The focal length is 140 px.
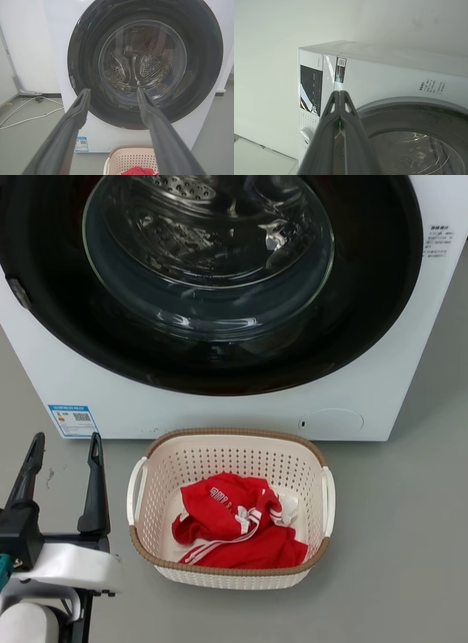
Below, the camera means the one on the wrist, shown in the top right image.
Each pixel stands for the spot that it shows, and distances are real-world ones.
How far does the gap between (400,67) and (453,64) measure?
219 mm

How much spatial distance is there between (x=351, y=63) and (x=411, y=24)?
65.2cm

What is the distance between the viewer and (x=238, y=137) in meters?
1.627

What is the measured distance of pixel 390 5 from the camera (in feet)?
2.654

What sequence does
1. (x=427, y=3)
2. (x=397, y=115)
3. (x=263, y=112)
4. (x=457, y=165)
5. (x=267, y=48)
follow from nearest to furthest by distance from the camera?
(x=397, y=115)
(x=457, y=165)
(x=427, y=3)
(x=267, y=48)
(x=263, y=112)

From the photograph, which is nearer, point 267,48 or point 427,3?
point 427,3

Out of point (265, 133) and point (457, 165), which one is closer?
point (457, 165)

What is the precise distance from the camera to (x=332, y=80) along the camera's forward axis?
1.269 ft

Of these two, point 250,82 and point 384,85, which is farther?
point 250,82

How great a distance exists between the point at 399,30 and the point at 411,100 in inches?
25.58

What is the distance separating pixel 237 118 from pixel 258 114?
361 millimetres

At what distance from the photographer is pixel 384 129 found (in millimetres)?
375

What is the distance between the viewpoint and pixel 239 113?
134.5 cm

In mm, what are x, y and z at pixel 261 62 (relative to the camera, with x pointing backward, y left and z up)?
(-1070, 732, 201)

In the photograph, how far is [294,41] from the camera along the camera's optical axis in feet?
3.148

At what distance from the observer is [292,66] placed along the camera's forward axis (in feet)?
3.361

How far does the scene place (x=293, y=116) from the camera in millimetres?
1177

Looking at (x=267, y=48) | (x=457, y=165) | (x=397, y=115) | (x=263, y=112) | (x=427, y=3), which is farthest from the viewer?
(x=263, y=112)

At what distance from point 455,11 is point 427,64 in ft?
2.005

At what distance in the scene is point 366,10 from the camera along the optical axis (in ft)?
2.736

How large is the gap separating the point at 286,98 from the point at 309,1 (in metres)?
0.762

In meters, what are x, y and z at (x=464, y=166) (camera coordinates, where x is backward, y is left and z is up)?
(-0.387, -0.302, -0.213)

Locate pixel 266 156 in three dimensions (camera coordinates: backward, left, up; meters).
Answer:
(-1.338, 0.869, -0.711)
